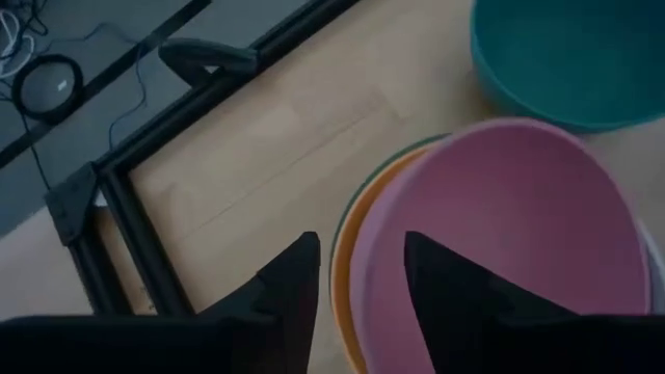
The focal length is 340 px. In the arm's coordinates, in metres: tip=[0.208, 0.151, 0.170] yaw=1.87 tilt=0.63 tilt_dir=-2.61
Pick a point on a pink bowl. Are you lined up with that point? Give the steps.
Pink bowl: pixel (520, 229)
Going straight down, the gripper lands at: (384, 266)
Error right in the picture ≈ 0.078 m
Error up in the picture ≈ 0.017 m
Picture right, in the arm's axes = (cos(yaw), sin(yaw)) = (cos(1.87), sin(1.87)) = (-0.295, 0.956)
Picture up, in the arm's axes = (-sin(yaw), cos(yaw)) = (-0.956, -0.295)
Move = error right × picture right + error up × picture up = 0.078 × (-0.295, 0.956) + 0.017 × (-0.956, -0.295) = (-0.039, 0.070) m
Target = tip + move = (0.208, 0.151) + (-0.039, 0.070) = (0.169, 0.221) m
Distance to move = √((-0.039)² + 0.070²) = 0.080 m
Lined up (within 0.02 m)? 0.080 ≥ 0.02, so no
